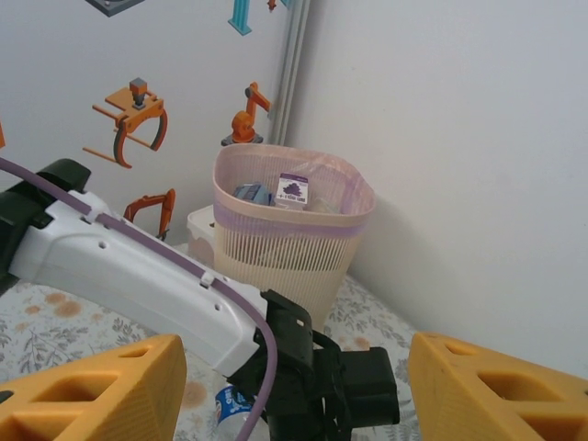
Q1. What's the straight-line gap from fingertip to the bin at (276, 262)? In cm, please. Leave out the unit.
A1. 43.0

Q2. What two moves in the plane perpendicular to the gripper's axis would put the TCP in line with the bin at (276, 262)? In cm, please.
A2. left 2.8, down 21.4

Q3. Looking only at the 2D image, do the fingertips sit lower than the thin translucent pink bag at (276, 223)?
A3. yes

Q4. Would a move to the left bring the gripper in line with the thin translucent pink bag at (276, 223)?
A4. yes

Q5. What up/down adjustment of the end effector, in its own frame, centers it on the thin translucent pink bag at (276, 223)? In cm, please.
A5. down 14.6

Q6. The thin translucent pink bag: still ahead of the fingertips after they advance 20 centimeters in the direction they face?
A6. yes

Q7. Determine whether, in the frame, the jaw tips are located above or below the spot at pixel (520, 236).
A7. below

